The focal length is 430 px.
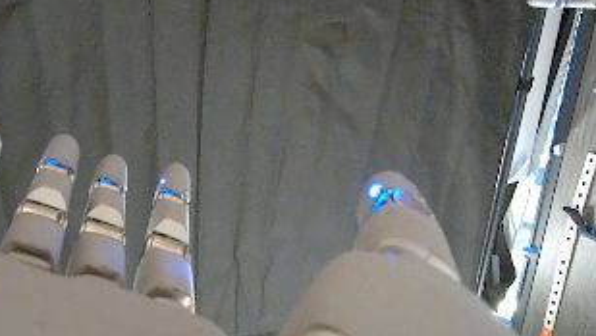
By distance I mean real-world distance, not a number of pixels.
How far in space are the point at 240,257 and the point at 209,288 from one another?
3.61 inches

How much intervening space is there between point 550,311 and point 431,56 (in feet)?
5.957

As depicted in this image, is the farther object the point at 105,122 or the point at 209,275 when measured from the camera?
the point at 209,275

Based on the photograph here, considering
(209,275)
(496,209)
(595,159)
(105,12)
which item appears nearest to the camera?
(105,12)

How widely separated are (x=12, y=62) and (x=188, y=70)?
29.4cm

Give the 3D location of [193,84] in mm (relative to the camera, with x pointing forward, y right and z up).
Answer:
(755, -190, 141)

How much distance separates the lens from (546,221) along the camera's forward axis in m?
2.287

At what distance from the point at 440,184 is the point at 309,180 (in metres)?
0.352

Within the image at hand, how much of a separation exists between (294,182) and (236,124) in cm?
18.8

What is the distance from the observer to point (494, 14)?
3.434 feet

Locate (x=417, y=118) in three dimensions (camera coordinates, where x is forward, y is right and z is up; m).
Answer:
(1.045, 0.241, 0.098)

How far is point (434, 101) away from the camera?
1.050 m

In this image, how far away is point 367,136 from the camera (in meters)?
0.995

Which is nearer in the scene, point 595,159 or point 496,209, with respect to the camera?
point 496,209

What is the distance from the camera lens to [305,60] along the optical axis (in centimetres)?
86.0

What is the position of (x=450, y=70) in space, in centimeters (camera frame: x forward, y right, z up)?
(104.3, 30.3, 19.2)

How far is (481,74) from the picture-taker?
109.0 centimetres

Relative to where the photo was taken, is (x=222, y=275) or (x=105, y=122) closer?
(x=105, y=122)

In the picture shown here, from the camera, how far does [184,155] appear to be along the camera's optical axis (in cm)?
79.3

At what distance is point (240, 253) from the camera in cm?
92.8

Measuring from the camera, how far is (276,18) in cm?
79.9

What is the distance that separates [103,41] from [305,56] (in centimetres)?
38.6

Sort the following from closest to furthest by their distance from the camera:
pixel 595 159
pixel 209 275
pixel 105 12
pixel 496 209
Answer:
pixel 105 12 < pixel 209 275 < pixel 496 209 < pixel 595 159
